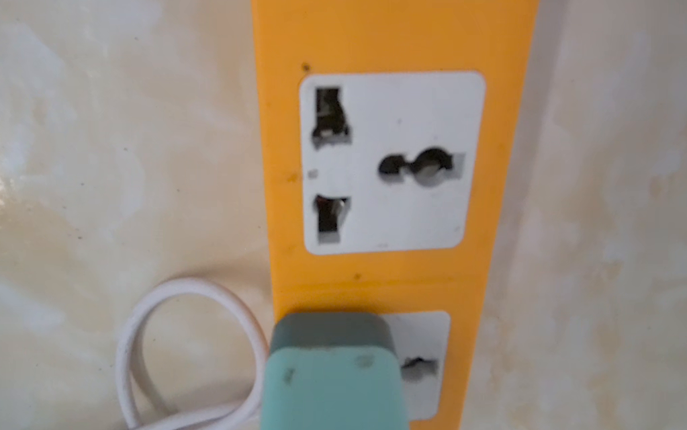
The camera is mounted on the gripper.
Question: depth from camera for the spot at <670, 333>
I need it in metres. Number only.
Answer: 0.154

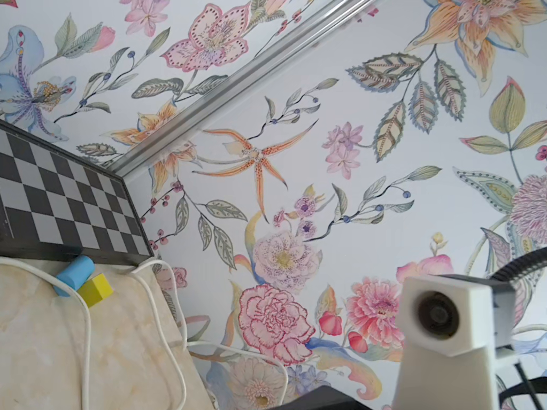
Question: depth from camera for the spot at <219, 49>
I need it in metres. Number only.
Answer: 0.634

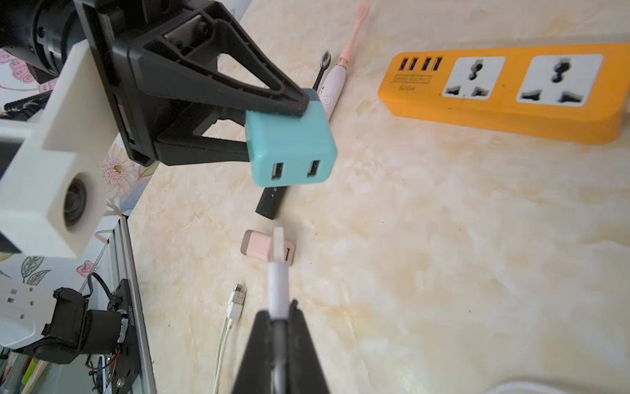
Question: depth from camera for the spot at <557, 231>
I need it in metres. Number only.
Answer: 0.205

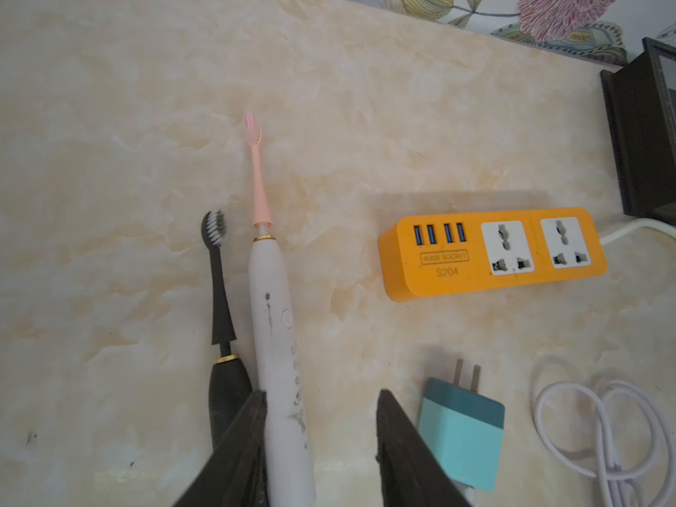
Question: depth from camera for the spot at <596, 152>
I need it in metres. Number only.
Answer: 0.284

